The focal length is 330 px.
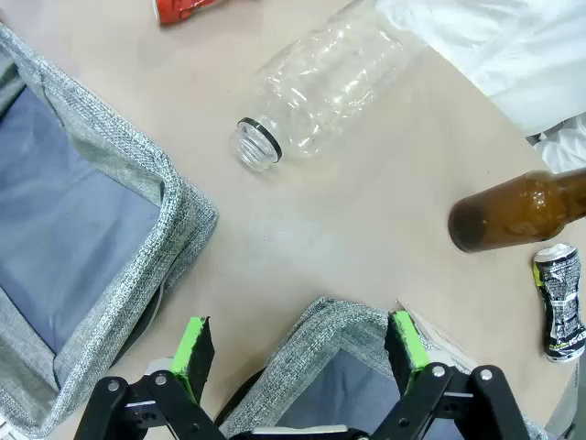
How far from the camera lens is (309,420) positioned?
0.796ft

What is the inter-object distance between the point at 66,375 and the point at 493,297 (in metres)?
0.41

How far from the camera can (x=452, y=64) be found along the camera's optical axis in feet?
1.08

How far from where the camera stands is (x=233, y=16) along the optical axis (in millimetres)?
296

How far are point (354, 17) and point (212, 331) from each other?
1.158 feet

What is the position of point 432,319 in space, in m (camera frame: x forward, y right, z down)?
(0.276, 0.127, 0.085)

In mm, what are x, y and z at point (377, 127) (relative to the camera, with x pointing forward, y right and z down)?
(296, 80, -93)

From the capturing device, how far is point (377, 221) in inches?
11.10

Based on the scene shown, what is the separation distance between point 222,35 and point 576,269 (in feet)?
1.48

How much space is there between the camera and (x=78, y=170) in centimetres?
24.5

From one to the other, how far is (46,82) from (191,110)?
13.6 centimetres

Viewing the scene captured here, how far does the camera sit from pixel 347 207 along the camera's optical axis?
0.917ft

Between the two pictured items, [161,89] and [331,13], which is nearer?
[161,89]

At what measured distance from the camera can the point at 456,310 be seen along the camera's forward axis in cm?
28.1

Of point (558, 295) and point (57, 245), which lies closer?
point (57, 245)

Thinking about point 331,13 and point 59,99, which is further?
point 331,13

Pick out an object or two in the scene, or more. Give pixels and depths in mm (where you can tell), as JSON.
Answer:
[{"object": "clear bottle", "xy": [320, 87]}, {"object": "crushed black-and-silver can", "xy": [560, 303], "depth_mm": 269}]

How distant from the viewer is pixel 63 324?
0.22m
